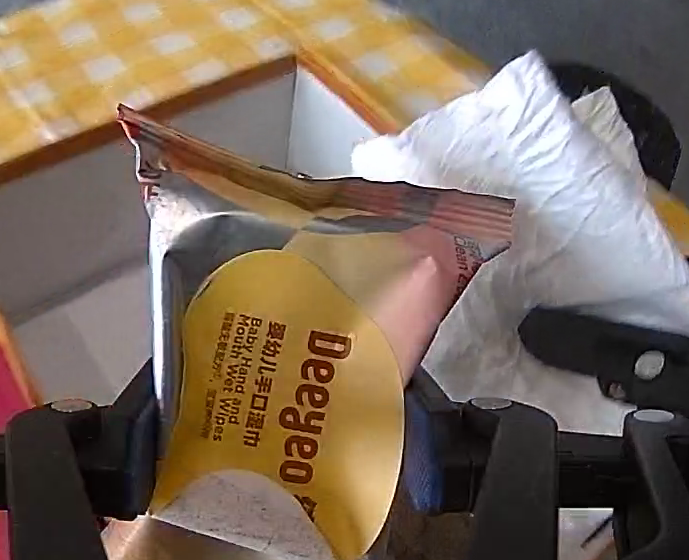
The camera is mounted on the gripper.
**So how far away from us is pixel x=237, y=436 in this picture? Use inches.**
approximately 4.5 in

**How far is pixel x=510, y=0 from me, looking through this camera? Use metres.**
approximately 1.429 m

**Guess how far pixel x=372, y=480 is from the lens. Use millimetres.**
approximately 120 mm

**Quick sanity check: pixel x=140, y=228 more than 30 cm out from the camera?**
yep

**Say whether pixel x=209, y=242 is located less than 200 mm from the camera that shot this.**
yep

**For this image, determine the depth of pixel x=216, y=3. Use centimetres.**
approximately 58.3 cm

